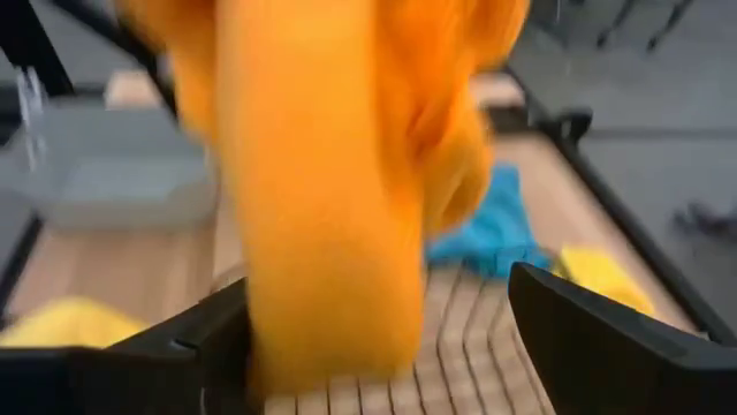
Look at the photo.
the towel @ (334, 208) left/right from fingers = Left: 0.017 m.
measured depth of the towel @ (334, 208) = 0.068 m.
vertical fingertip jog to the towel @ (334, 208) in wrist frame = Up: 0.032 m.
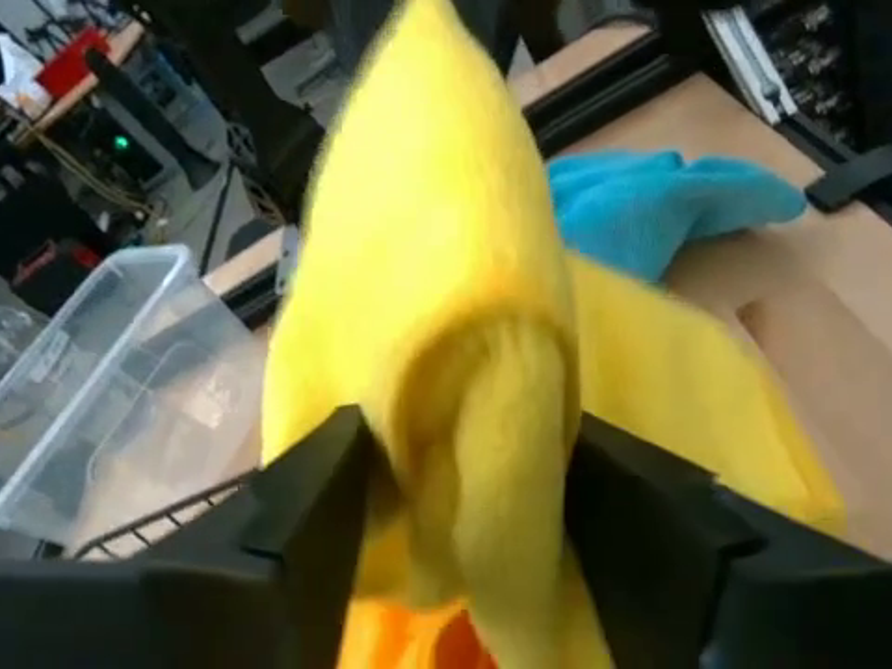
the yellow towel @ (458, 398) left/right from fingers = Left: 0.003 m.
measured depth of the yellow towel @ (458, 398) = 0.087 m.
vertical fingertip jog to the yellow towel @ (458, 398) in wrist frame = Up: 0.018 m.
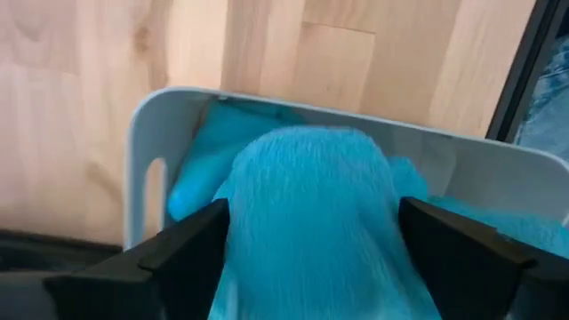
the top teal towel @ (310, 178) left/right from fingers = Left: 0.002 m.
measured depth of the top teal towel @ (310, 178) = 0.098 m.
vertical fingertip jog to the top teal towel @ (310, 178) in wrist frame = Up: 0.017 m.
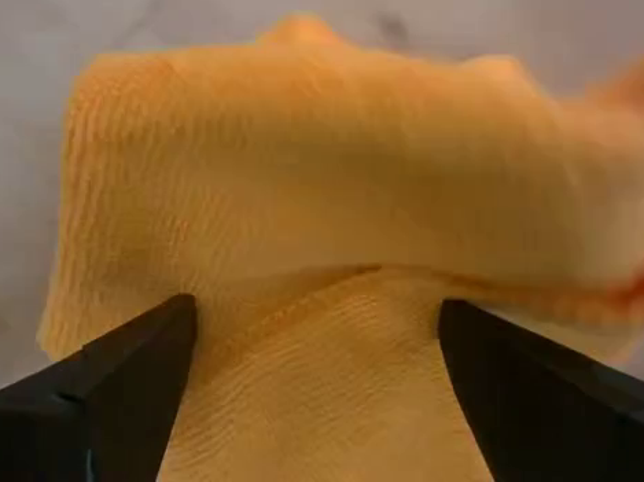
the orange towel @ (319, 330) left/right from fingers = Left: 0.001 m.
measured depth of the orange towel @ (319, 330) = 0.112 m.
vertical fingertip jog to the orange towel @ (319, 330) in wrist frame = Down: 0.005 m.
